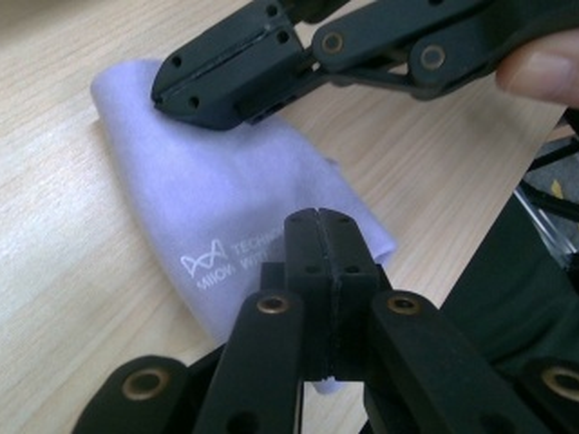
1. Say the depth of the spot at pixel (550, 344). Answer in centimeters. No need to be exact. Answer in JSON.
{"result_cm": 26}
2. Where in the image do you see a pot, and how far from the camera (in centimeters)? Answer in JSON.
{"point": null, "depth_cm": null}
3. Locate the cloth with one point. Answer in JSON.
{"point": [241, 192]}
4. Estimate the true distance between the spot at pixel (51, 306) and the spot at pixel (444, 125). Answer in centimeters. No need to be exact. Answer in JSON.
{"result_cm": 18}
